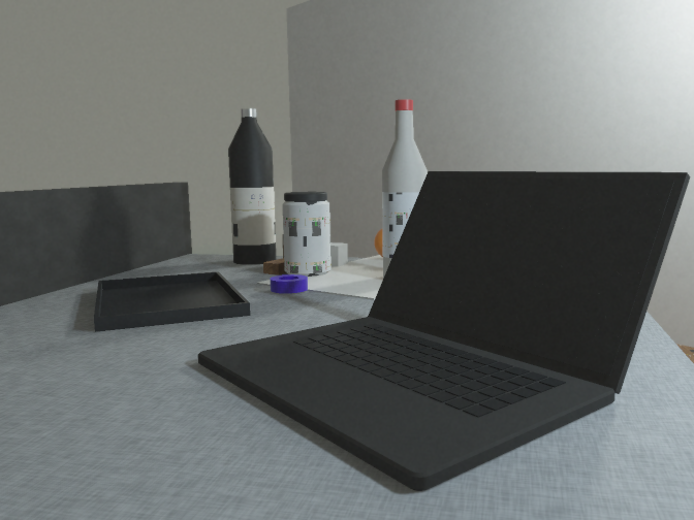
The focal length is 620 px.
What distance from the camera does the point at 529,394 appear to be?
49.1 centimetres

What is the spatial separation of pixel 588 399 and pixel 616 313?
0.299ft

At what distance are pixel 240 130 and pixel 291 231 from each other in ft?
0.93

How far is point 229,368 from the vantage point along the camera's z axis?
1.908 feet

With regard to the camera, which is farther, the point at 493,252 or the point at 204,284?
the point at 204,284

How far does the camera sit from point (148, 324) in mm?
792

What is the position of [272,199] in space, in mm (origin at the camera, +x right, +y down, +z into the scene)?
(-152, -124, 1273)

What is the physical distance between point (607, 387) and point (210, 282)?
2.378ft

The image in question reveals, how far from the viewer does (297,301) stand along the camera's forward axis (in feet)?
3.00

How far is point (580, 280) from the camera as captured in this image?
565 millimetres

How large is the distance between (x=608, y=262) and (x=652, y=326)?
236mm

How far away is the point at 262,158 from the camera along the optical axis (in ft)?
4.07

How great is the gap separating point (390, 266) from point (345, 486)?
1.360ft

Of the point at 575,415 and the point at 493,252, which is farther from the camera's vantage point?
the point at 493,252

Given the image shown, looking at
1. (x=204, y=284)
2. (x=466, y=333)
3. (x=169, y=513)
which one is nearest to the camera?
(x=169, y=513)

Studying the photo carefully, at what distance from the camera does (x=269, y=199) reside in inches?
49.72

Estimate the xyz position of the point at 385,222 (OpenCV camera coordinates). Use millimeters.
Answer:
(65, -63, 1034)

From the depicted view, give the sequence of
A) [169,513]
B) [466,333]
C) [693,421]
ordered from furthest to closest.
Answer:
[466,333]
[693,421]
[169,513]

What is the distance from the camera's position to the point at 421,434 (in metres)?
0.43

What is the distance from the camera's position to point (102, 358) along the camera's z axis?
0.67 m

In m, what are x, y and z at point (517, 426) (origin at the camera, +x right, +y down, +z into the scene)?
(0.122, 0.120, 0.434)

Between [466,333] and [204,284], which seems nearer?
[466,333]

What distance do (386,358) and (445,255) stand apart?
0.558 feet
